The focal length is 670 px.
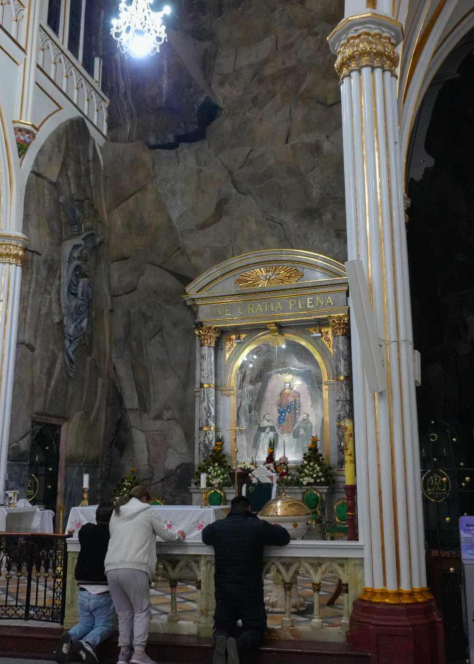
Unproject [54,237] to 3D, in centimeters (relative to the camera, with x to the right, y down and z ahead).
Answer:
(-358, -186, 1317)

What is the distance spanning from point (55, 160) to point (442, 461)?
920cm

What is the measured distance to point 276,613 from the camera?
6.79 meters

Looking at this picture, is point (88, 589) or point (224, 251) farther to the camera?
point (224, 251)

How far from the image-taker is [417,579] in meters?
5.30

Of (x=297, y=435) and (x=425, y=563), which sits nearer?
(x=425, y=563)

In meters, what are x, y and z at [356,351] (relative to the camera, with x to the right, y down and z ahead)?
(1.07, 0.18, 6.07)

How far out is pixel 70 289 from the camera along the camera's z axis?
13.5 metres

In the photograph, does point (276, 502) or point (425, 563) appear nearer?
point (425, 563)

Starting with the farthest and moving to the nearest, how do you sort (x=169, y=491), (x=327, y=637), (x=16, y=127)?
(x=169, y=491), (x=16, y=127), (x=327, y=637)

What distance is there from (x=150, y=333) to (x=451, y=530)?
805 centimetres

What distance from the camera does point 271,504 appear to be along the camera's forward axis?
21.8 feet

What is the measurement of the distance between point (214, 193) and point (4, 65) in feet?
17.1

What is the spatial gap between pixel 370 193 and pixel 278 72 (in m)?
10.0

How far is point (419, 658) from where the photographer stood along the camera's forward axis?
5012 millimetres

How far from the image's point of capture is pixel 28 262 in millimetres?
12368

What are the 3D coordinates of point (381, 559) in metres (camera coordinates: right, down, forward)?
(1.14, 1.80, 5.35)

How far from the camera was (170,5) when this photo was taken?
1585 cm

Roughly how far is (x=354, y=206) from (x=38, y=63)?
363 inches

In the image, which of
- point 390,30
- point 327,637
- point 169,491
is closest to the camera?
point 327,637

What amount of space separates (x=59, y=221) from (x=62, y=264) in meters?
0.88

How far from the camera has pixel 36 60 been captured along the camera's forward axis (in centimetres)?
1264

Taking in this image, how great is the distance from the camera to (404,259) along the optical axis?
19.8 feet
